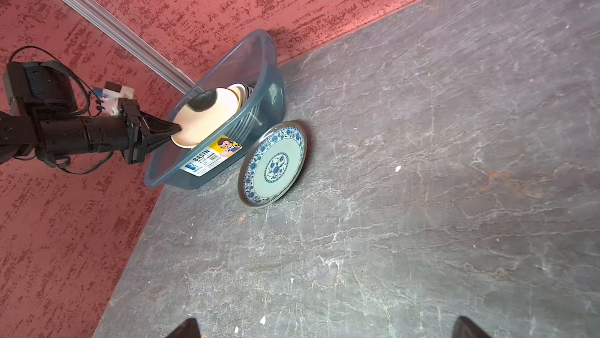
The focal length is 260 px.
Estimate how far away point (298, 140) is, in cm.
42.5
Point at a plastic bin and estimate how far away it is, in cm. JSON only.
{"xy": [247, 66], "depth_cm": 56.9}
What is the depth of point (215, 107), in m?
0.547
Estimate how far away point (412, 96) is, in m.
0.334
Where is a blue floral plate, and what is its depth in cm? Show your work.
Position in the image: (276, 156)
Opposite edges: (243, 202), (302, 128)
Size in pixels = sqrt((302 - 243)**2 + (202 - 128)**2) = 95 px
True size ~ 15.0 cm
Distance from the camera = focal length * true size / size in pixels = 260 * 15.0 / 95 = 41.1 cm
